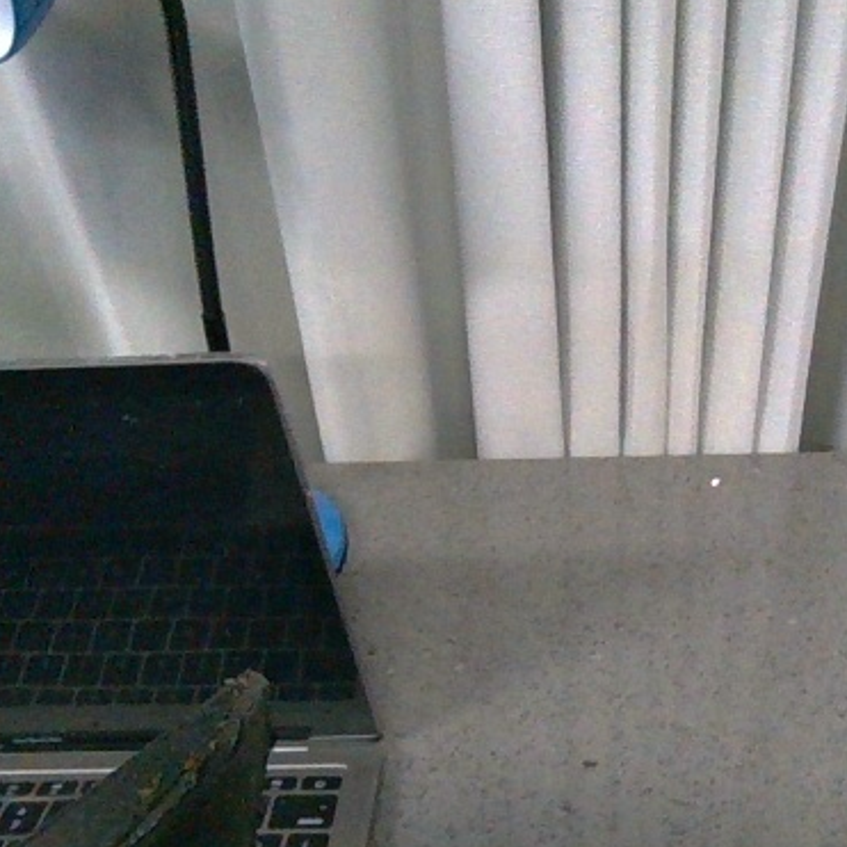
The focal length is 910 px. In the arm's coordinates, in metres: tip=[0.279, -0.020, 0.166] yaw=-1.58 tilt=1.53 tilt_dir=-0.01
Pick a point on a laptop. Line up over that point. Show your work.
Laptop: at (74, 628)
Spot straight below the gripper: below the image
Error right in the image ≈ -0.205 m
Error up in the image ≈ 0.195 m
Image right, in the arm's axes = (cos(yaw), sin(yaw)) = (cos(-1.58), sin(-1.58)) = (-0.009, -1.000)
Image up, in the arm's axes = (-sin(yaw), cos(yaw)) = (1.000, -0.009)
Move = error right × image right + error up × image up = -0.205 × (-0.009, -1.000) + 0.195 × (1.000, -0.009) = (0.197, 0.203) m
New position = tip + move = (0.279, -0.020) + (0.197, 0.203) = (0.476, 0.183) m
Distance to move = √(0.197² + 0.203²) = 0.283 m
Lined up before moving (within 0.02 m)? 0.283 ≥ 0.02, so no
